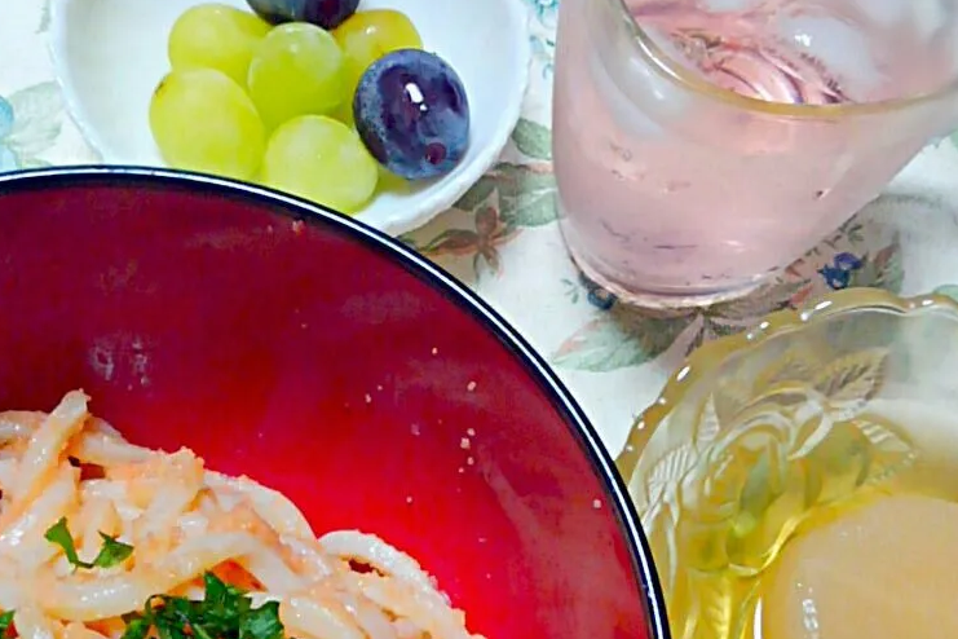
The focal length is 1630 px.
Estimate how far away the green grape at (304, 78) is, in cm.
36.1
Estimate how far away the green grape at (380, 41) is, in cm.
37.8
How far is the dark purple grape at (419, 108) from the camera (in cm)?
35.5
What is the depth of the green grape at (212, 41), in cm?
37.4
